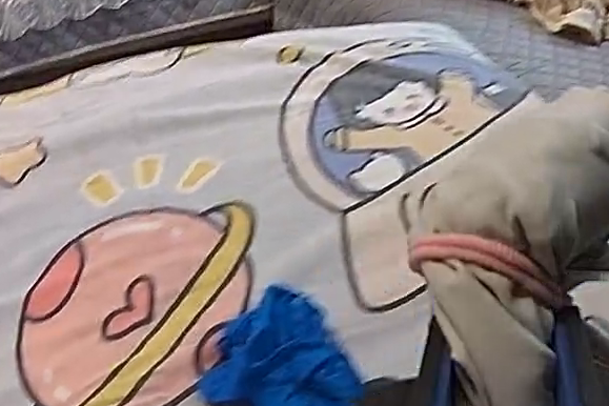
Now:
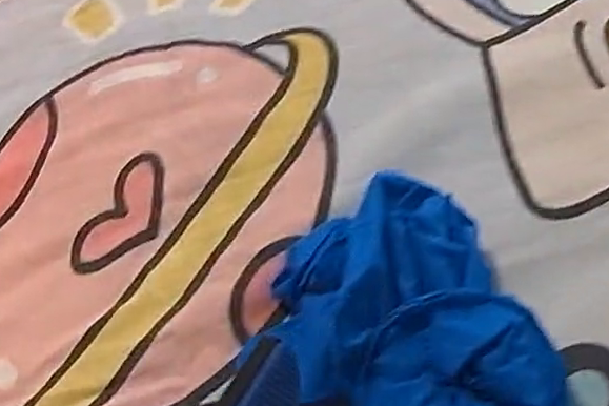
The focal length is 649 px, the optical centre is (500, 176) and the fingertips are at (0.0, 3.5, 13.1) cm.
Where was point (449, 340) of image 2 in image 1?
[301, 364]
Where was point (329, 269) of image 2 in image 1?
[244, 333]
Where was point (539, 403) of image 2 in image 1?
[346, 397]
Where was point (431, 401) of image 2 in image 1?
[292, 396]
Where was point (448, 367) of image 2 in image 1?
[300, 378]
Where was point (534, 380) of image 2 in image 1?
[344, 385]
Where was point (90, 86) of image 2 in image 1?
[104, 234]
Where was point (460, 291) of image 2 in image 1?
[307, 340]
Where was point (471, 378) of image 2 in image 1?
[312, 384]
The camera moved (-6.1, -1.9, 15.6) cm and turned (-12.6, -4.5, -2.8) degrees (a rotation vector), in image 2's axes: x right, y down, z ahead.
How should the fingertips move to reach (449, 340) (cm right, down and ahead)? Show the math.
In image 1: (301, 364)
Lens distortion: too large to triangulate
Depth by eye ≈ 14.9 cm
Right of the camera = (x − centre x) × depth / focal length = (449 − 500) × 14.9 / 649 = -1.2 cm
Down from the camera = (y − centre y) × depth / focal length = (340 − 176) × 14.9 / 649 = 3.8 cm
Offset = (right, down, depth) − fingertips = (-1.2, 3.8, 14.9) − (0.0, 3.5, 13.1) = (-1.2, 0.3, 1.8) cm
Between the fingers? no
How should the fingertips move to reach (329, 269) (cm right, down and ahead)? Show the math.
In image 1: (244, 333)
Lens distortion: too large to triangulate
Depth by eye ≈ 16.2 cm
Right of the camera ≈ -4.4 cm
Down from the camera ≈ 2.4 cm
Offset = (right, down, depth) − fingertips = (-4.4, 2.4, 16.2) − (0.0, 3.5, 13.1) = (-4.4, -1.1, 3.1) cm
Between the fingers? no
